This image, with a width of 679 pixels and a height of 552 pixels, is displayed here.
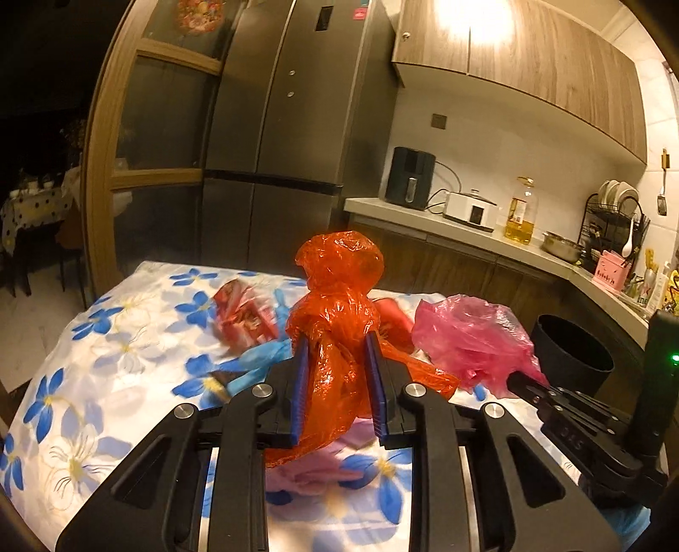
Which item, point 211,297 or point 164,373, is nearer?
point 164,373

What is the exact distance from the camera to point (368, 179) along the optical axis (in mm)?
1215

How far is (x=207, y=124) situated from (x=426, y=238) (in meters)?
1.167

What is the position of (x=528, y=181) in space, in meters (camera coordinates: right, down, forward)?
(0.947, -0.479, 0.981)

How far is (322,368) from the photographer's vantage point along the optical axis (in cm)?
10.3

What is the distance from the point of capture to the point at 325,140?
32.97 inches

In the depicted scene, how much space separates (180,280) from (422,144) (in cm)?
139.6

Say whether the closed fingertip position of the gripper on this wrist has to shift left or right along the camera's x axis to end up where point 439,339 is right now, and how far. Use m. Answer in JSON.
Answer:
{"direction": "right", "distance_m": 0.088}

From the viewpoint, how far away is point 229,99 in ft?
3.012

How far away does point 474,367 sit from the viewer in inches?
7.48

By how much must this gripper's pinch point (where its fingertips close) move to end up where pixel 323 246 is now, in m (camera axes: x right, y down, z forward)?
(-0.008, -0.052, 0.013)

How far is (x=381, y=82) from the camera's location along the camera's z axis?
93.7 centimetres

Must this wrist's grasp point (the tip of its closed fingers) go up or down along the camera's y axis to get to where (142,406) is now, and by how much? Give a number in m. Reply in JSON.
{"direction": "down", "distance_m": 0.092}

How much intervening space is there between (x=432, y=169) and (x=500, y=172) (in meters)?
0.433

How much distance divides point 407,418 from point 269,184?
1031mm

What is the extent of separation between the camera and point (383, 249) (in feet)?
3.348

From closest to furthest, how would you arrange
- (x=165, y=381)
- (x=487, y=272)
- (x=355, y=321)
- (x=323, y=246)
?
(x=355, y=321), (x=323, y=246), (x=165, y=381), (x=487, y=272)

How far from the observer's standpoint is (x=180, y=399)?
21.0 cm

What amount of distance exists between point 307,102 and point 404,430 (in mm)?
1024

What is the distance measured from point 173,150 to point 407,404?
1389mm

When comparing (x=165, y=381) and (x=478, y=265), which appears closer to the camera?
(x=165, y=381)

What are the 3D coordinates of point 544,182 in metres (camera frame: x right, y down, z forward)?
(1.191, -0.548, 1.090)

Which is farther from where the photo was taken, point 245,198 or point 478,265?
point 245,198

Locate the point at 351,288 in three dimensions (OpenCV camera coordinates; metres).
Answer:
(0.007, 0.006, 0.140)

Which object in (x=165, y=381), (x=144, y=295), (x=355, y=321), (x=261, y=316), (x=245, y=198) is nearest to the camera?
(x=355, y=321)

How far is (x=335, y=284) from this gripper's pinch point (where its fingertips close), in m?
0.032

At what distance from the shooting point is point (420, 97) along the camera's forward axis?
3.990ft
